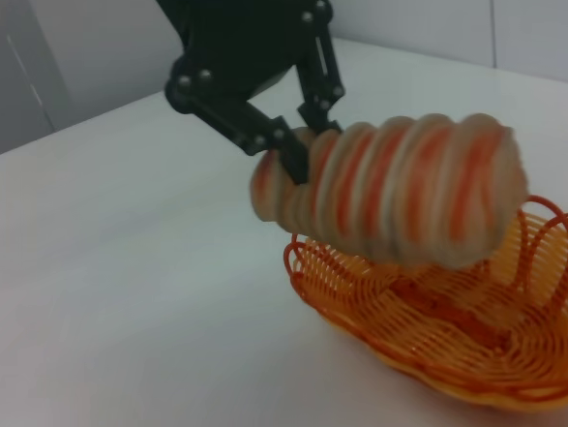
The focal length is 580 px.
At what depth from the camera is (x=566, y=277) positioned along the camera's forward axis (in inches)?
12.23

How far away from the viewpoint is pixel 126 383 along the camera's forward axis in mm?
366

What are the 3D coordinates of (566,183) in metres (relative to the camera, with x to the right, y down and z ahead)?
(0.209, -0.022, 0.435)

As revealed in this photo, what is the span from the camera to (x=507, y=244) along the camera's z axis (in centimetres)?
34.4

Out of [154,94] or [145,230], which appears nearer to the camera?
[145,230]

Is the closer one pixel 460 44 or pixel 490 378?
pixel 490 378

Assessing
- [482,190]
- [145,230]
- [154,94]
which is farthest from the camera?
[154,94]

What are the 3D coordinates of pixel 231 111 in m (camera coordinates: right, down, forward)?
(-0.023, -0.045, 0.261)

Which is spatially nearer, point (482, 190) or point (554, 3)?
point (482, 190)

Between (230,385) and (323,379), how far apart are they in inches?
2.18

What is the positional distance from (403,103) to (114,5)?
0.486 meters

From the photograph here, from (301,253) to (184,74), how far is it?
15.3 cm

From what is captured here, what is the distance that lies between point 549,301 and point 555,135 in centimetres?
23.4

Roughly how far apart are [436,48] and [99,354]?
0.562 m

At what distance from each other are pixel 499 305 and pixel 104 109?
758 mm

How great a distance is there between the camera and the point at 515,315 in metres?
0.320

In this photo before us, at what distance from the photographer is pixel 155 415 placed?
0.337m

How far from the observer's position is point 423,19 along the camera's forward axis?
74.8cm

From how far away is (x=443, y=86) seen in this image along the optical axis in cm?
66.2

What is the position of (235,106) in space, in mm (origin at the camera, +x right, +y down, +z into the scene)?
(-22, -48, 262)

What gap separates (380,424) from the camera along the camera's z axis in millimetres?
293

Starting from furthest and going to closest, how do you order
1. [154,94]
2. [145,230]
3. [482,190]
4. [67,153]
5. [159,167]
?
1. [154,94]
2. [67,153]
3. [159,167]
4. [145,230]
5. [482,190]

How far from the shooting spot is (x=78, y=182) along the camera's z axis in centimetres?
68.2
